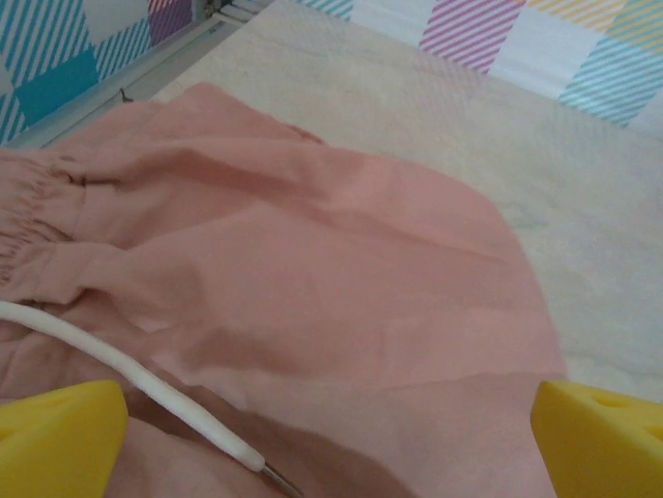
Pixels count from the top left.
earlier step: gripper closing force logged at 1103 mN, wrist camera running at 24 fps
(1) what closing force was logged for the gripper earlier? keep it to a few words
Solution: 1103 mN
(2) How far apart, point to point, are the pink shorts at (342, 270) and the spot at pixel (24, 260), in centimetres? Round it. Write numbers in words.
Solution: fourteen centimetres
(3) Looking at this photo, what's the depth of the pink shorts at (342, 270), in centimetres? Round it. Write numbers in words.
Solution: twenty centimetres
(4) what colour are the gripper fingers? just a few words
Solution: bright yellow
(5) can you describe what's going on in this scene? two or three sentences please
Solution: a pink garment with a gathered, elastic-looking edge is lying on a pale marbled surface, with a white cord that has a metal tip resting on it. two yellow gripper fingers poke in at the bottom corners. behind it there's a colourful checked and striped covering.
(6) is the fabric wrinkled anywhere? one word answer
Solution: yes
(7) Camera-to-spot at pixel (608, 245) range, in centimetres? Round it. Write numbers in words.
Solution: thirty-two centimetres
